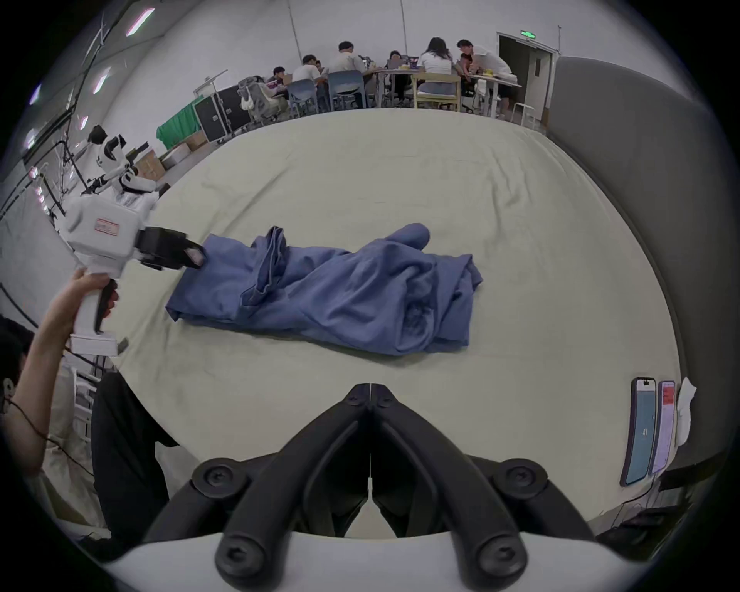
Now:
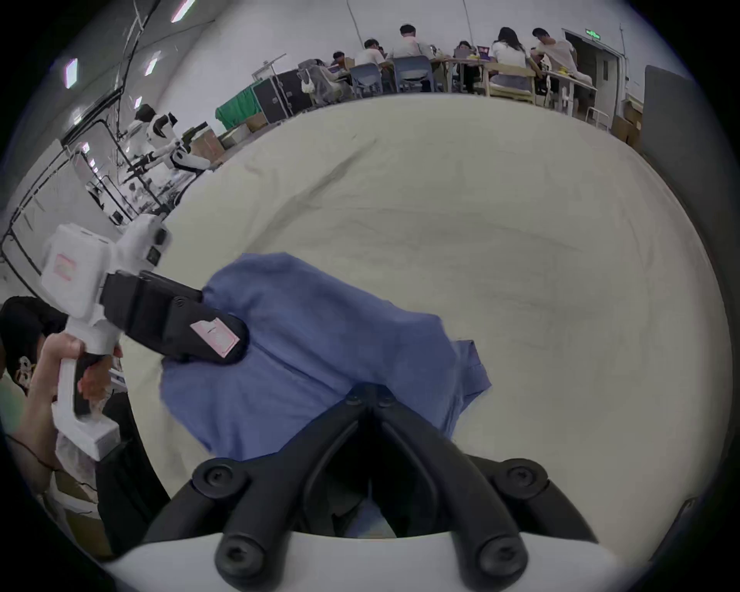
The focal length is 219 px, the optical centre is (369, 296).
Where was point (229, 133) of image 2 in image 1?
[170, 153]
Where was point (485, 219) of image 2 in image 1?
[369, 198]
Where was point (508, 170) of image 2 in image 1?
[395, 166]
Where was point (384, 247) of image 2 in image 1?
[307, 222]
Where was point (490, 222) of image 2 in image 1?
[372, 200]
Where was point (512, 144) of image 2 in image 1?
[406, 146]
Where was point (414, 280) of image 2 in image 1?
[323, 235]
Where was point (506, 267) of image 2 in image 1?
[378, 221]
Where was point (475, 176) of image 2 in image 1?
[369, 174]
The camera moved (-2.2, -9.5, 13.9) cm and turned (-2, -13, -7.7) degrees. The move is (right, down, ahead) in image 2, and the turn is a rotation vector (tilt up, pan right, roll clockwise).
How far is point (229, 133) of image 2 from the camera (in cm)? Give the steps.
Match in image 1: (170, 153)
Lens distortion: too large to triangulate
Estimated depth ≈ 468.5 cm
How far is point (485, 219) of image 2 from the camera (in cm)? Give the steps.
Match in image 1: (369, 198)
Lens distortion: too large to triangulate
Estimated depth ≈ 21.2 cm
